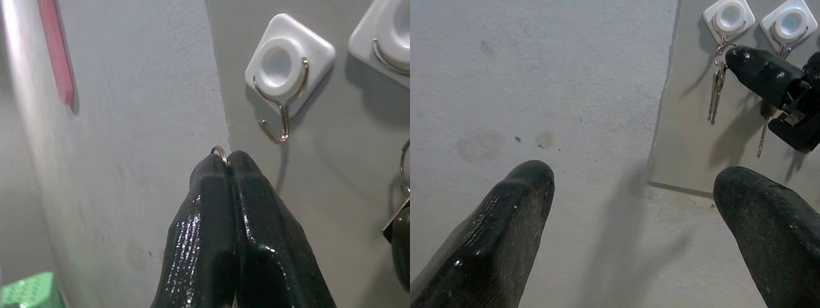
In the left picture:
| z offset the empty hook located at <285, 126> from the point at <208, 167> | 2 inches. |
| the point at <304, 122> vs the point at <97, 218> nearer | The point at <304, 122>. |
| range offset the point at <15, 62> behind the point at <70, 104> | 16 inches. |
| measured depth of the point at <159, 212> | 11 inches. |
